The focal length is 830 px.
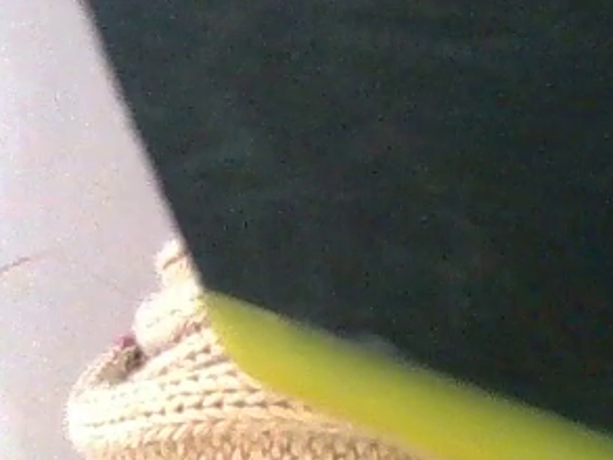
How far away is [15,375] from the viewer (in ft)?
0.375

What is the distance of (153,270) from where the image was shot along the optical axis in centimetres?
11.4

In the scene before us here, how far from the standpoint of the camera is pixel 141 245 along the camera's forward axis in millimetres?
113

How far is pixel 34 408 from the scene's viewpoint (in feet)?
0.376

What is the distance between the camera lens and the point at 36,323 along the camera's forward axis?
4.49 inches

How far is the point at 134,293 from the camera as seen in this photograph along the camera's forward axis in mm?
114

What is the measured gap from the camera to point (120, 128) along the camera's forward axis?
113 millimetres

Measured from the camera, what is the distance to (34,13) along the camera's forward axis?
4.41 inches

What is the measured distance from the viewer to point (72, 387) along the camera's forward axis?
0.375 feet
